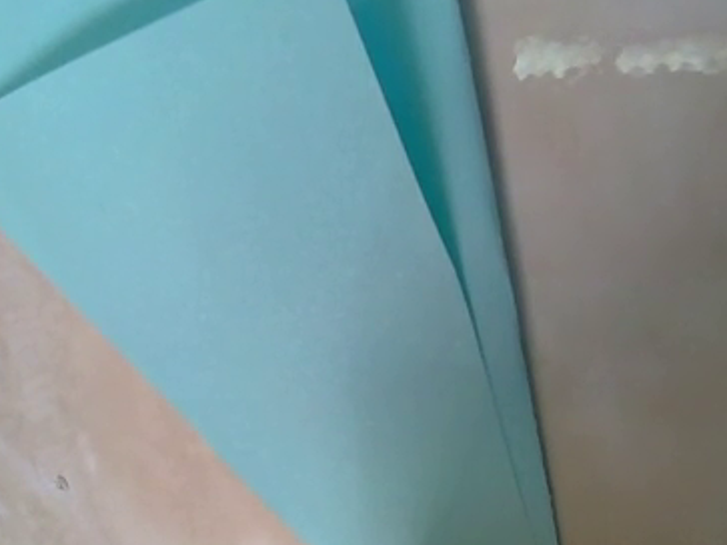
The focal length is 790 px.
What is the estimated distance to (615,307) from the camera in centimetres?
6.2

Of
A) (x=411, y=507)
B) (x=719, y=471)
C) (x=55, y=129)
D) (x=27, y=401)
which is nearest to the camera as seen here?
(x=719, y=471)

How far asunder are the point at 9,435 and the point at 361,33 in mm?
126

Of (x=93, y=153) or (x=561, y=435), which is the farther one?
(x=93, y=153)

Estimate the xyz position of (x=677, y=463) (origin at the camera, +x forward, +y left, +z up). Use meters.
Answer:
(0.061, -0.026, -0.016)

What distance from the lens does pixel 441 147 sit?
0.068m

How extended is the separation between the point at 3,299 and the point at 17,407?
2.3 centimetres

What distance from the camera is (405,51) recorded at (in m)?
0.068

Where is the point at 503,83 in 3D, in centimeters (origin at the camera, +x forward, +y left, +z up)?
(6.4, -1.1, 1.5)

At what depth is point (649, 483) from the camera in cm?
6.4

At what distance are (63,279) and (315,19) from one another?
6.6 centimetres

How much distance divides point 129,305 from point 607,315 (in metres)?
0.068

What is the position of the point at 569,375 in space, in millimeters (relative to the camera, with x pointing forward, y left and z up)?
(67, -18, -9)

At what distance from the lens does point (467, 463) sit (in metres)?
0.075

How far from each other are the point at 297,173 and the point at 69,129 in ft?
0.135

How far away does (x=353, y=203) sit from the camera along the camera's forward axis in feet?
0.246

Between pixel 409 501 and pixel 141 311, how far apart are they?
0.046 m

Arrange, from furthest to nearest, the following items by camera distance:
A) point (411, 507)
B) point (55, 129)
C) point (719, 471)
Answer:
point (55, 129), point (411, 507), point (719, 471)

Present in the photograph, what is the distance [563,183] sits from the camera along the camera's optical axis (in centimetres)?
6.3

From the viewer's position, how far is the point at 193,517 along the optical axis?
11.9 centimetres

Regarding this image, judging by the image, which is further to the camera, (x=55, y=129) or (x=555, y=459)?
(x=55, y=129)

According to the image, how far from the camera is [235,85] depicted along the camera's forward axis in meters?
0.080

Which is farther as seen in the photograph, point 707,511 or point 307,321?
point 307,321
